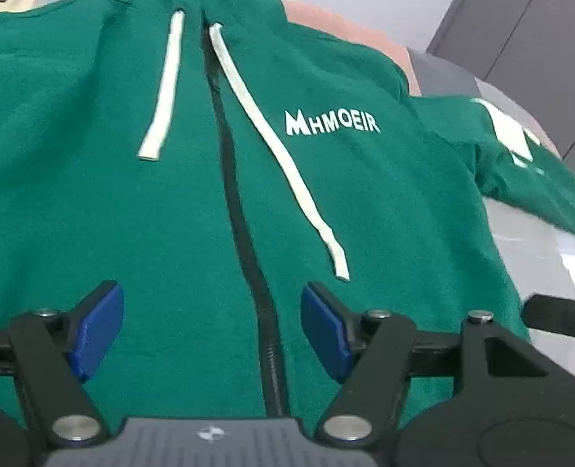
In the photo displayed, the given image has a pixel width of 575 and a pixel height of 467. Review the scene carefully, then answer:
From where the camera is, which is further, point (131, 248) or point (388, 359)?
point (131, 248)

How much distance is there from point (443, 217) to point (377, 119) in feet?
0.42

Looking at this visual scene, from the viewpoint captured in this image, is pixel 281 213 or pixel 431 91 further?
pixel 431 91

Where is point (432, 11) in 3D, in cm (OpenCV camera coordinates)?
(63.1, -88.9, 169.2)

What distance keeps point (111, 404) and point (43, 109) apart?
0.20 meters

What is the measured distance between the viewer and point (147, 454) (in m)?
0.06

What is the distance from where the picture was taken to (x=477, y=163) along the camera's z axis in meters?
0.49

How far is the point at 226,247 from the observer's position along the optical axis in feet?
1.04

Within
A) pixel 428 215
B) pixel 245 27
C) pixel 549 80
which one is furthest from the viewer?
pixel 549 80

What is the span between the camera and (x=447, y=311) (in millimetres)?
365

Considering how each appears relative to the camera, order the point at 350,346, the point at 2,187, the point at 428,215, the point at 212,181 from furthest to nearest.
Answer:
the point at 428,215
the point at 212,181
the point at 2,187
the point at 350,346

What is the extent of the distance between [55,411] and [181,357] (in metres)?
0.20

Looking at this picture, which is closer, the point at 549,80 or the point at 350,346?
the point at 350,346

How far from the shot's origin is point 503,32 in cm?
143.8

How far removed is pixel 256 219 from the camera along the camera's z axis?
34.8 cm

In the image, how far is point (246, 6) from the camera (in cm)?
53.9

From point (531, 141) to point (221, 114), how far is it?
508mm

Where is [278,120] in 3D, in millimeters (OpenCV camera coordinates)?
(-7, -111, 448)

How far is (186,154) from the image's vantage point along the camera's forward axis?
14.28 inches

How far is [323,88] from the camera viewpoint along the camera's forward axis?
481 mm

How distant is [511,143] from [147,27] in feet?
1.69

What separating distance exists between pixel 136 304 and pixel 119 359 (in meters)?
0.04

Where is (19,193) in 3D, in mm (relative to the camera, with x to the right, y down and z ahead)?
(-159, -22, 243)
